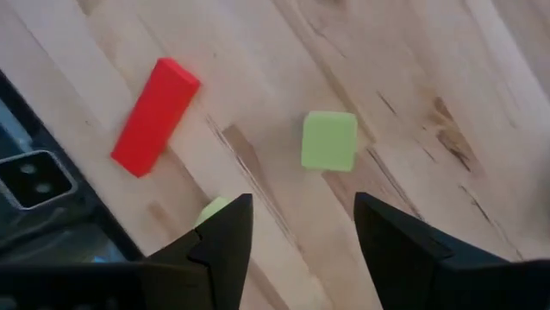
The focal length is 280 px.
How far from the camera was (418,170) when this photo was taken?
178mm

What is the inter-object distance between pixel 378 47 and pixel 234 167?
12.6 cm

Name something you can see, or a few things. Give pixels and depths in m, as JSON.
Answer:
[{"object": "green cube", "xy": [329, 141], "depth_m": 0.155}]

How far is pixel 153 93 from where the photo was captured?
0.638 ft

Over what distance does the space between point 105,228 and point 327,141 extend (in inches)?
8.40

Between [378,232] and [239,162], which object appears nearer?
[378,232]

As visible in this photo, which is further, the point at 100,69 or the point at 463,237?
the point at 100,69

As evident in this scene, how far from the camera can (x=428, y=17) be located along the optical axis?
0.512 ft

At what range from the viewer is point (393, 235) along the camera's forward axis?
0.07 m

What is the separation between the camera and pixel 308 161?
16.6cm

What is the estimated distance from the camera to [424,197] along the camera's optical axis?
182 mm

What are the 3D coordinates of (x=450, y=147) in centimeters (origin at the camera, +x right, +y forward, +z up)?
(10.9, 17.0, 0.5)

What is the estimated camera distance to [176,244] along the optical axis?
0.07 metres

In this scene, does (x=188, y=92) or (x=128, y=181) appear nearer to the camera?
(x=188, y=92)

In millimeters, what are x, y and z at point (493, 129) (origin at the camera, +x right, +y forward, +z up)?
(130, 162, 15)

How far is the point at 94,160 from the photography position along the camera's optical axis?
0.792 ft

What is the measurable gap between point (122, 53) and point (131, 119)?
5.1 centimetres
